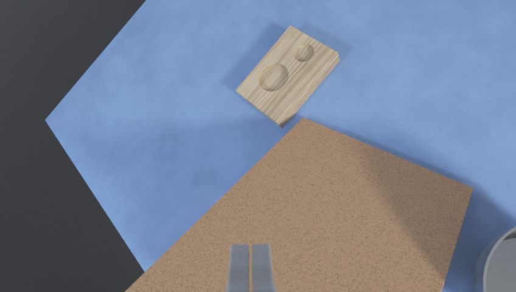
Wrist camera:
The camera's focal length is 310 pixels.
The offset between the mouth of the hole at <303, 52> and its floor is 0.5 centimetres.
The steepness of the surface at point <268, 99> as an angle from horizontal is 0 deg.
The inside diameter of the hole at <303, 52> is 2.1 centimetres.
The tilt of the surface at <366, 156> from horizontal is 35 deg.
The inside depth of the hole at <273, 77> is 0.6 centimetres.
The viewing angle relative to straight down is 27 deg.
